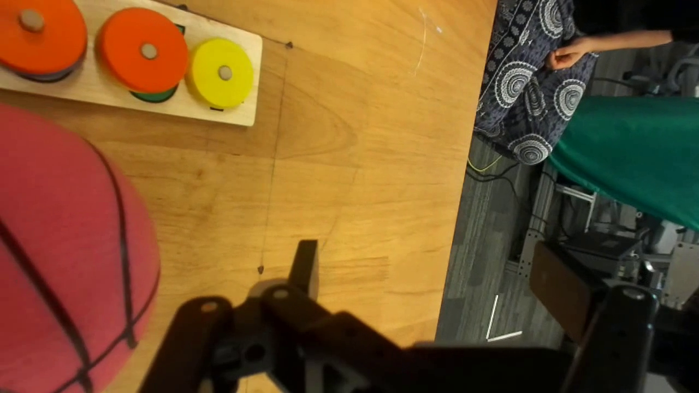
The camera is 9.3 inches above the work surface.
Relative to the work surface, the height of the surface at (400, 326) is 0.0 inches.
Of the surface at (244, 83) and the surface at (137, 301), the surface at (137, 301) is higher.
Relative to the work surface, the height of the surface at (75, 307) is 4.3 inches.
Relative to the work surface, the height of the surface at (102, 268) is 4.0 inches.
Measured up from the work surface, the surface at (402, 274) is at 0.0 inches.
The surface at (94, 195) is 3.5 inches above the work surface.
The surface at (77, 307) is 4.2 inches above the work surface.
